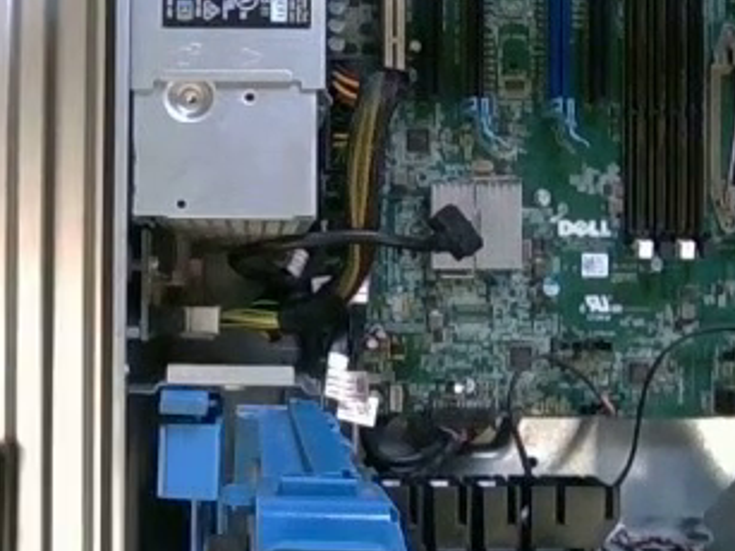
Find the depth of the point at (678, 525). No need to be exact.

roughly 20in

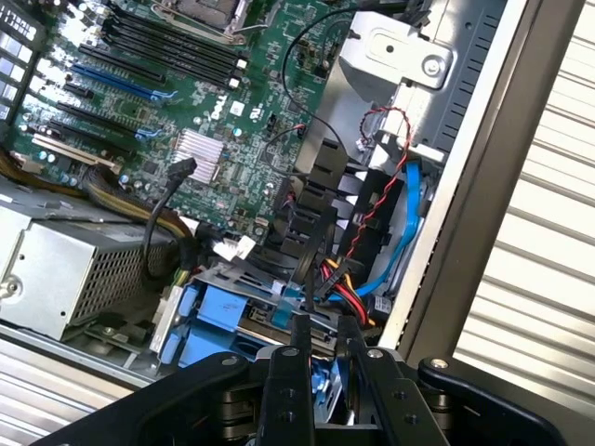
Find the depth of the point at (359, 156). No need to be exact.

roughly 15in

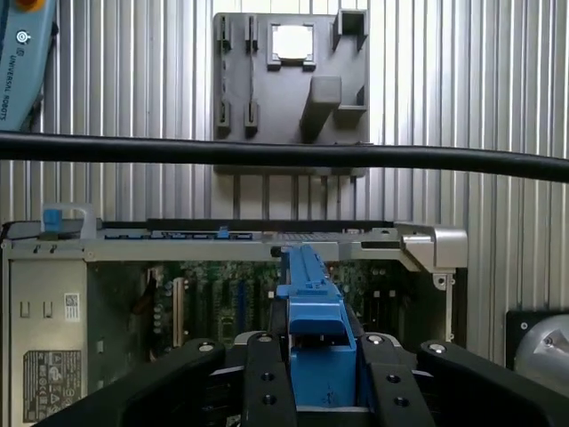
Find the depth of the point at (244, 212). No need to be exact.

roughly 19in

